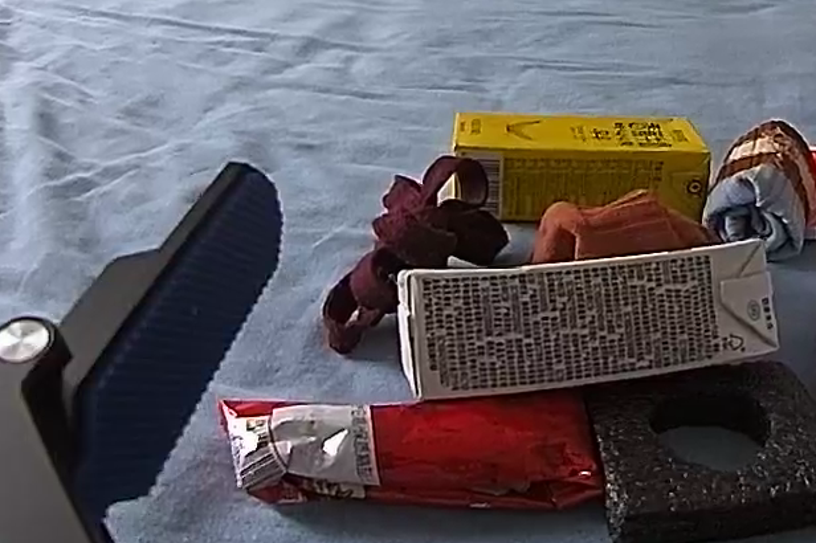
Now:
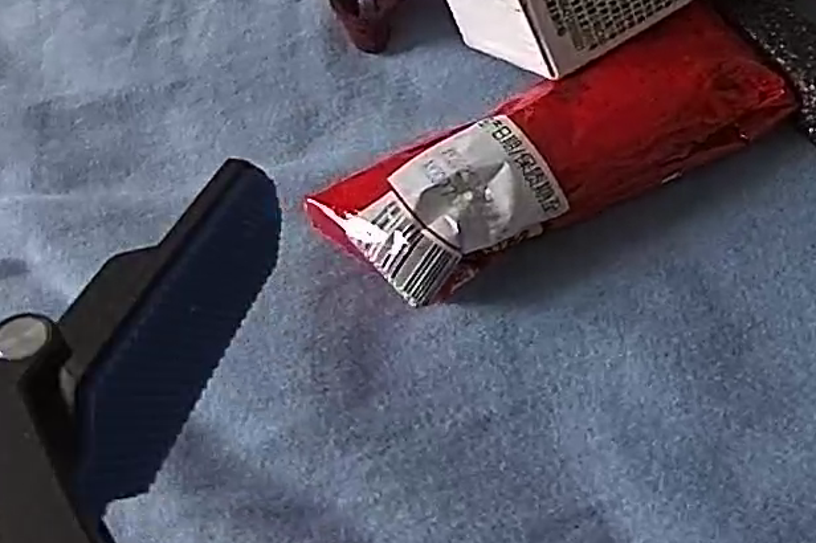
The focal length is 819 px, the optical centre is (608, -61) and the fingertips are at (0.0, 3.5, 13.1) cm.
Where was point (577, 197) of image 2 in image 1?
[389, 477]
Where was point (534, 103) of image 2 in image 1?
[395, 407]
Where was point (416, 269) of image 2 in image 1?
[251, 464]
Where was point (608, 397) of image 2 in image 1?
out of view
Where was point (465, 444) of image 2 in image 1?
out of view
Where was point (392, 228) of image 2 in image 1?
[253, 434]
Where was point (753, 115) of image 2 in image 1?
[564, 485]
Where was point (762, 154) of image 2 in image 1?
[566, 519]
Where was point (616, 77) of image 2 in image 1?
[463, 415]
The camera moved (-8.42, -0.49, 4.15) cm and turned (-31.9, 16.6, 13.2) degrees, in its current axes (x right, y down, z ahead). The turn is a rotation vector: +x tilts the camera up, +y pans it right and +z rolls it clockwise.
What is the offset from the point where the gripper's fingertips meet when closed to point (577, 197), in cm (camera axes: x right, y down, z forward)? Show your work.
In image 1: (389, 477)
Lens distortion: large, but it has little effect on this depth
Corrected for the turn = (389, 477) rotated by (31.9, -16.6, -13.2) degrees = (247, 39)
Parallax in x = 247 - 577 = -330 px
Pixels from centre = 247 - 608 = -361 px
Depth = (focal length × move right - pixels from centre × move ahead) / parallax = (819 × (-8.42) - (-361) × 4.15) / (-330) = (-6895.98 - (-1498.15)) / (-330) = -5397.83 / (-330) = 16.4 cm
Right of the camera ≈ -0.6 cm
Down from the camera ≈ 5.4 cm
Offset = (right, down, depth) - fingertips = (-0.6, 5.4, 16.4) - (0.0, 3.5, 13.1) = (-0.6, 1.9, 3.3) cm
Between the fingers? no
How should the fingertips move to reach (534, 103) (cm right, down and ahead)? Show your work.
In image 1: (395, 407)
Lens distortion: large, but it has little effect on this depth
Corrected for the turn = (395, 407) rotated by (31.9, -16.6, -13.2) degrees = (229, -13)
Parallax in x = 229 - 534 = -305 px
Pixels from centre = 229 - 608 = -379 px
Depth = (focal length × move right - pixels from centre × move ahead) / parallax = (819 × (-8.42) - (-379) × 4.15) / (-305) = (-6895.98 - (-1572.85)) / (-305) = -5323.13 / (-305) = 17.5 cm
Right of the camera = (x - centre x) × depth / focal length = (534 - 608) × 17.5 / 819 = -1.6 cm
Down from the camera = (y - centre y) × depth / focal length = (103 - (-61)) × 17.5 / 819 = 3.5 cm
Offset = (right, down, depth) - fingertips = (-1.6, 3.5, 17.5) - (0.0, 3.5, 13.1) = (-1.6, 0.0, 4.4) cm
Between the fingers? no
